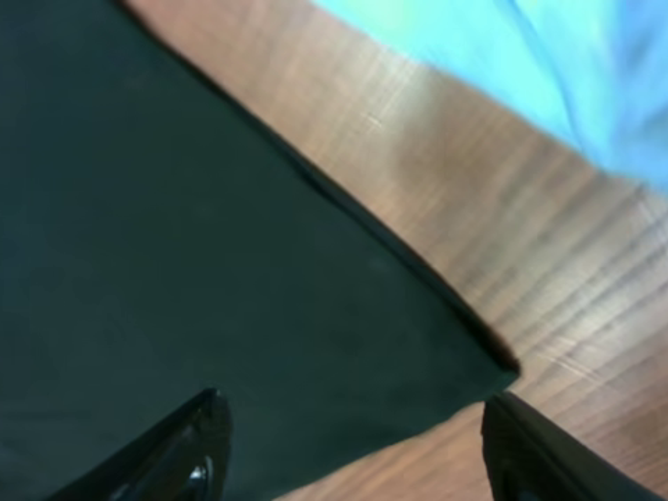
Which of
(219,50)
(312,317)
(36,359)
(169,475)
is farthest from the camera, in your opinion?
(36,359)

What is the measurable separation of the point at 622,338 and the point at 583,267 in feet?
0.110

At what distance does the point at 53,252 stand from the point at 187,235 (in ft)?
0.324

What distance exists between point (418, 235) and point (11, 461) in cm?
49.2

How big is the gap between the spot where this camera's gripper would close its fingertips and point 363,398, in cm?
13.4

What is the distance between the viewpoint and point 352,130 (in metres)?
0.157

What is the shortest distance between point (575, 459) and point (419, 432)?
0.170 meters

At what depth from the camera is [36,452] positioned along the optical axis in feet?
1.361

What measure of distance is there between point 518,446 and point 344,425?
176 mm

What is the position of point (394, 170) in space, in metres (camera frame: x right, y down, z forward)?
(0.021, -0.028, 0.158)

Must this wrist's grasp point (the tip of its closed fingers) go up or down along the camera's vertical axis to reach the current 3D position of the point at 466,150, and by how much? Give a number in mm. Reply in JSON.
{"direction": "up", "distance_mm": 67}

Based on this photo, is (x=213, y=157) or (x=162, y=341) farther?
(x=162, y=341)

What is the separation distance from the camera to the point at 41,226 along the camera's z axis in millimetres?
248

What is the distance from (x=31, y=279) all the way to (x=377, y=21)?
26.1 centimetres

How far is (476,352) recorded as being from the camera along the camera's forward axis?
184 millimetres

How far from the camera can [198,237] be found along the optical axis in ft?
0.685

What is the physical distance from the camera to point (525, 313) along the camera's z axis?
167 mm

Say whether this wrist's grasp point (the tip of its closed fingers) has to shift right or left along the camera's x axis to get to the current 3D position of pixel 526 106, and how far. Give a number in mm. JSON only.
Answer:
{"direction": "right", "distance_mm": 49}

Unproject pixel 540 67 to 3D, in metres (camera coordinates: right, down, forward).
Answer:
(0.053, -0.047, 0.113)

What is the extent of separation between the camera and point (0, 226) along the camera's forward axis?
0.261 meters

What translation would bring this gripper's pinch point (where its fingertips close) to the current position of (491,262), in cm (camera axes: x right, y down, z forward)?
(5.3, -3.0, 6.7)

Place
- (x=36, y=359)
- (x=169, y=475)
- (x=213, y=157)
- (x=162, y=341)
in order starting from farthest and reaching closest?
(x=36, y=359)
(x=162, y=341)
(x=213, y=157)
(x=169, y=475)

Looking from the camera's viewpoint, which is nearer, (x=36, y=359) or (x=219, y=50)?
(x=219, y=50)

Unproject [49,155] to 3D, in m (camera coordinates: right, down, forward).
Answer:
(-0.134, -0.045, 0.218)

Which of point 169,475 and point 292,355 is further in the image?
point 292,355

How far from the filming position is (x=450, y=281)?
17.2cm

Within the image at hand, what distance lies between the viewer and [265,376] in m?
0.241
